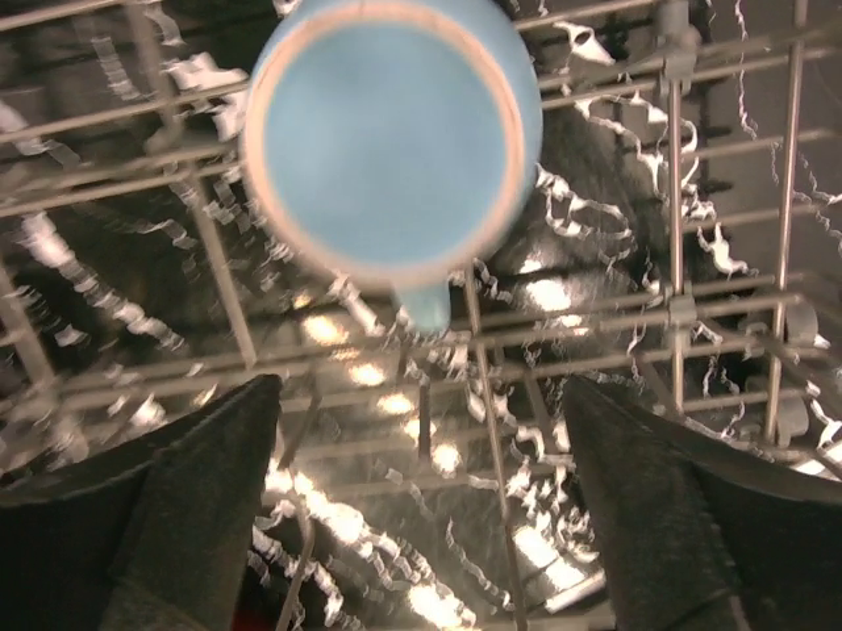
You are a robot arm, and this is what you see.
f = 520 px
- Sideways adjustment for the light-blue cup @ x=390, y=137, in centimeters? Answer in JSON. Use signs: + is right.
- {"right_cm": -0.6}
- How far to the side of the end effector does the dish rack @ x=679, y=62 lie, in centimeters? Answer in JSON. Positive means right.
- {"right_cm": 9.3}
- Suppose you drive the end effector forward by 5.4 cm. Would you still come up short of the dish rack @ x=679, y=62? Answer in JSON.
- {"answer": true}
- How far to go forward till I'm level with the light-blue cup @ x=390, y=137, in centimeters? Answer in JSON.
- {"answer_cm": 1.6}
